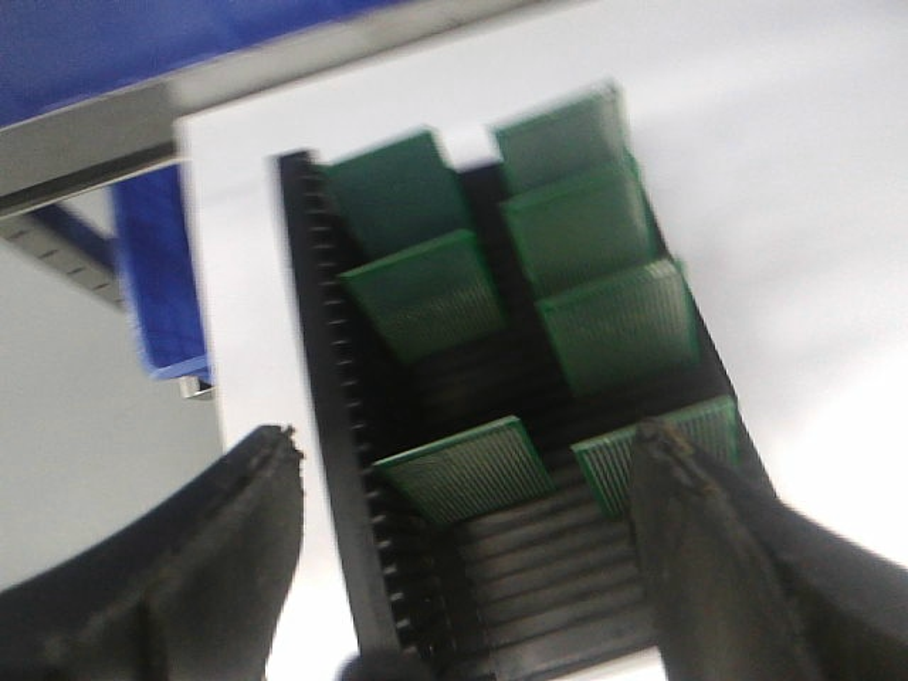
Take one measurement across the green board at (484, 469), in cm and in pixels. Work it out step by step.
Physical size ≈ 5.9 cm
Edge pixels: (405, 496), (535, 452)
Size in pixels = √((535 − 405)² + (496 − 452)²) = 137 px
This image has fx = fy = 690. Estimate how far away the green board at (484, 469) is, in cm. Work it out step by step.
Distance from the camera = focal length × physical size ÷ size in pixels = 690 × 5.9 ÷ 137 = 29.7 cm
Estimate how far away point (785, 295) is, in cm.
36.9
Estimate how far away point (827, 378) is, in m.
0.352
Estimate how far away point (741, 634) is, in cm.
7.8
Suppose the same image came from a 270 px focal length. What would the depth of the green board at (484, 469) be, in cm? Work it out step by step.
Distance from the camera = focal length × physical size ÷ size in pixels = 270 × 5.9 ÷ 137 = 11.6 cm
